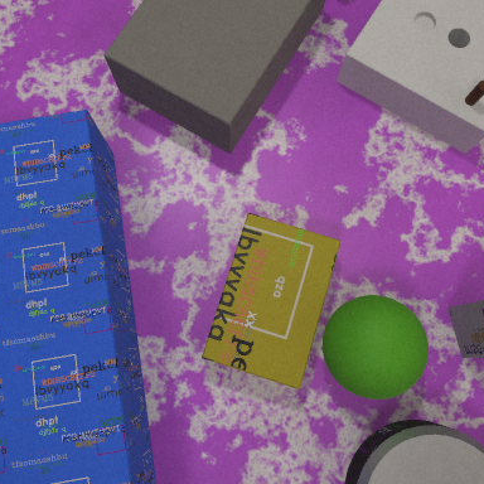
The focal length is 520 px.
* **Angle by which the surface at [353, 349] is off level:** 37 degrees
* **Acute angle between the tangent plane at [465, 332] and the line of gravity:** 0 degrees
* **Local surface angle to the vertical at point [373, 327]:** 66 degrees
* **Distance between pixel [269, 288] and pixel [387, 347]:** 7 cm
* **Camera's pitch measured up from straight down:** 12 degrees
